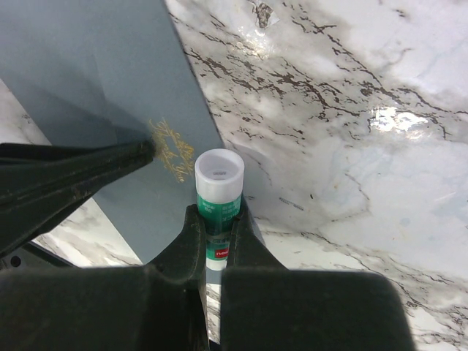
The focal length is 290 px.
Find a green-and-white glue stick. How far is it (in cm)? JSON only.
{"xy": [218, 166], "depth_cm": 11.4}
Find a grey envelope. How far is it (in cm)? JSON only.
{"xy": [98, 69], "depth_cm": 12.2}
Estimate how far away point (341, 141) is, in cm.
10.8
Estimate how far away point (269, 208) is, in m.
0.14
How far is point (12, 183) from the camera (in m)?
0.10
